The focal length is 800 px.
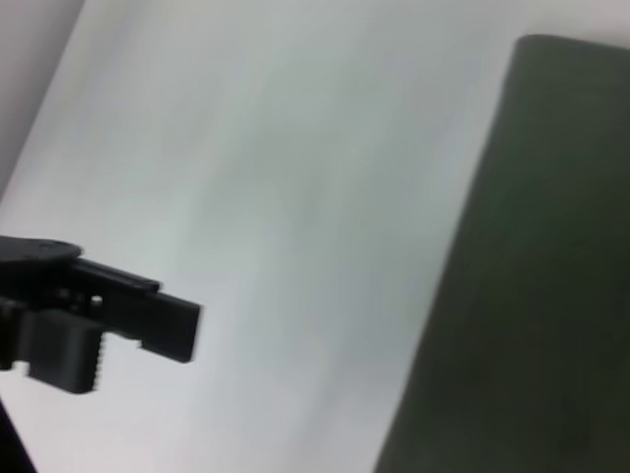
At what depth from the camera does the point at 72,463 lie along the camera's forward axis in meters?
0.48

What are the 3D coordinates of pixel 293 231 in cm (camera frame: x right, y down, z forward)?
(-1.1, -0.2, 38.8)

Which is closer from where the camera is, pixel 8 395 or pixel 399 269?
pixel 399 269

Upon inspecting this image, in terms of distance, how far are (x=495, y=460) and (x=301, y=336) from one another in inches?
4.63

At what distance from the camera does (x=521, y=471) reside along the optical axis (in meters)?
0.27

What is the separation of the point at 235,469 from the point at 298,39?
219mm

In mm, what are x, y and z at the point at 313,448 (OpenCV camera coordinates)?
(-1, 90, 346)

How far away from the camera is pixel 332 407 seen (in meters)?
0.34

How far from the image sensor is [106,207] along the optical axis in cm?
52.7

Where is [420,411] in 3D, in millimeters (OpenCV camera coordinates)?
(36, 60, 282)

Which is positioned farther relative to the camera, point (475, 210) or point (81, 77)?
point (81, 77)

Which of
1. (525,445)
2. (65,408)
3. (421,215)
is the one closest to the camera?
(525,445)

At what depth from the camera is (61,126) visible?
61.1 centimetres

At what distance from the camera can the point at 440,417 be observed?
280mm

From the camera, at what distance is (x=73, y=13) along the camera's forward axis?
65.0 cm

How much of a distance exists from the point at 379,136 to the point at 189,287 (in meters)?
0.14

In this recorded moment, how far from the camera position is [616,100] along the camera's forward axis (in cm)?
27.4

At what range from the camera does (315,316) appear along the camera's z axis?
0.36m

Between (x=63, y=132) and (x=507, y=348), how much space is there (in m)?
0.43

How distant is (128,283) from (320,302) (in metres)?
0.12

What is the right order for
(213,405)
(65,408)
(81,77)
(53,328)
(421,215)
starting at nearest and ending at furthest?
(53,328) → (421,215) → (213,405) → (65,408) → (81,77)

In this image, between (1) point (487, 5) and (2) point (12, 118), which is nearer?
(1) point (487, 5)

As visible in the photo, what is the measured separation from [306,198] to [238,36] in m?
0.13
